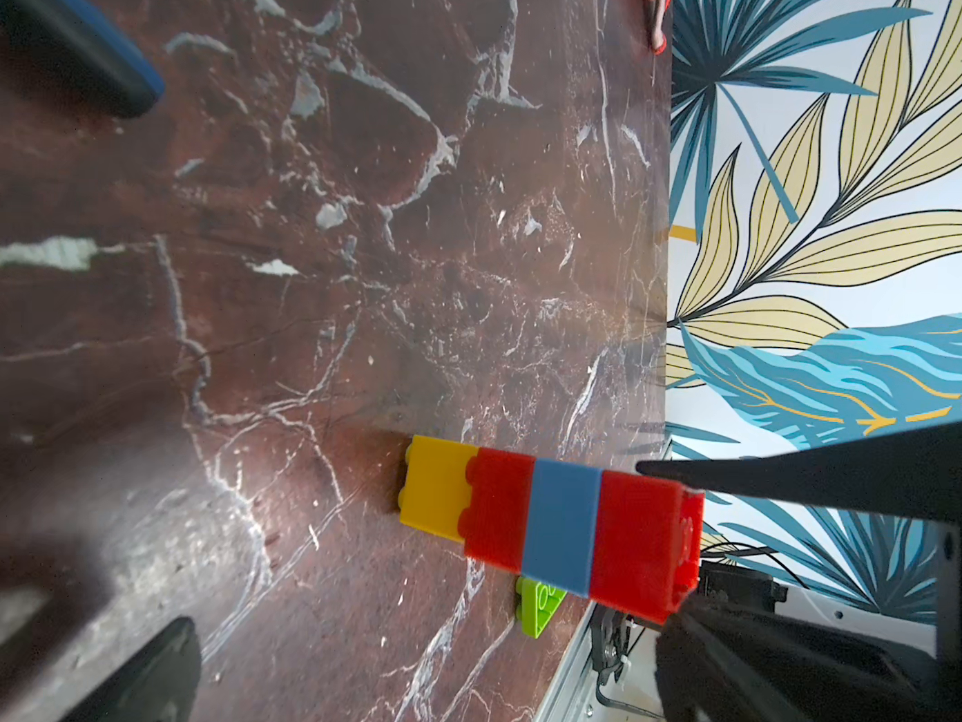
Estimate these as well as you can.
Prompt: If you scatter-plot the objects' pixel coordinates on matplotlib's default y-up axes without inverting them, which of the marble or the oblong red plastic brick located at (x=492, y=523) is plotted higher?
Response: The oblong red plastic brick.

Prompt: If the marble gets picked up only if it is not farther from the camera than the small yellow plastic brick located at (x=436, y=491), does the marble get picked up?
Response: Yes.

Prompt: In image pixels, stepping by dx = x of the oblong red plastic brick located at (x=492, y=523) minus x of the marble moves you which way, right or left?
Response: Right.

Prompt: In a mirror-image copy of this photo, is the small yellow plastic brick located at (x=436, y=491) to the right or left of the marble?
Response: Left.

